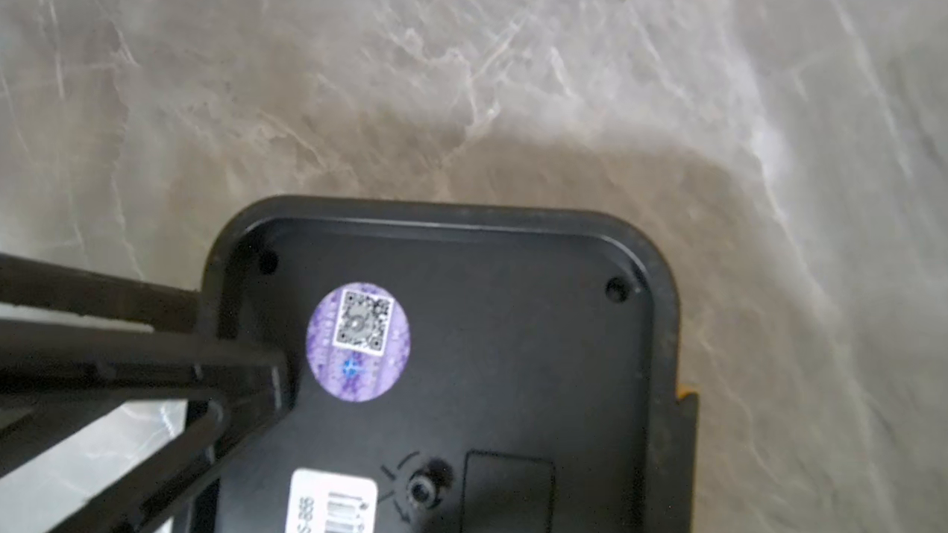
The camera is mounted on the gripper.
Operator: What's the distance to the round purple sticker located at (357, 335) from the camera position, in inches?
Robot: 4.2 in
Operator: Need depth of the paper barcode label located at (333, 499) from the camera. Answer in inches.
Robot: 4.1 in
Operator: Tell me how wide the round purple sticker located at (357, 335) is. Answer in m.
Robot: 0.023 m
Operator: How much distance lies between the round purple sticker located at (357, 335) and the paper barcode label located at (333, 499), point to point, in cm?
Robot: 3.2 cm
